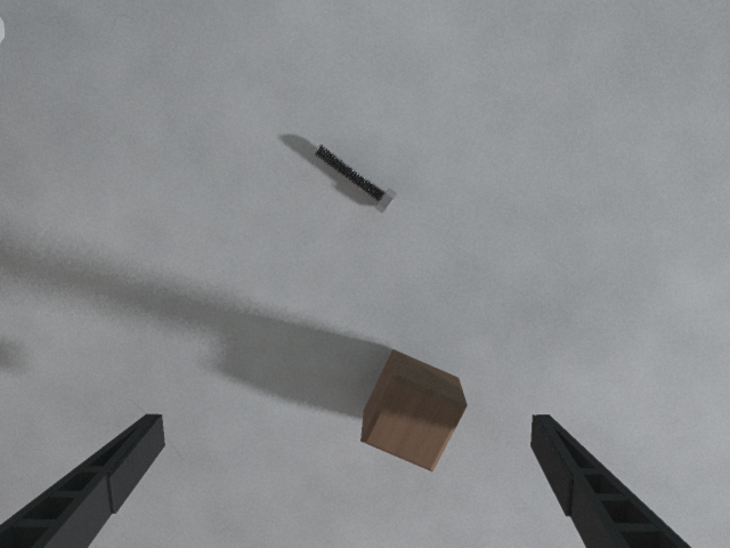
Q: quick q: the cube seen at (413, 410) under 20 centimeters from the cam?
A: Yes.
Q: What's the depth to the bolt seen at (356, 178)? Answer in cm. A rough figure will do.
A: 16 centimeters.
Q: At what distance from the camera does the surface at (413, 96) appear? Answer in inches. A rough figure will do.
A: 6 inches.
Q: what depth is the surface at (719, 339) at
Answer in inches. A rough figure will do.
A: 7 inches.
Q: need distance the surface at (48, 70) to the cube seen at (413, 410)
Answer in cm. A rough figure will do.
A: 14 centimeters.
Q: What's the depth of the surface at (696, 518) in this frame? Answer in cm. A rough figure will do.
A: 18 centimeters.
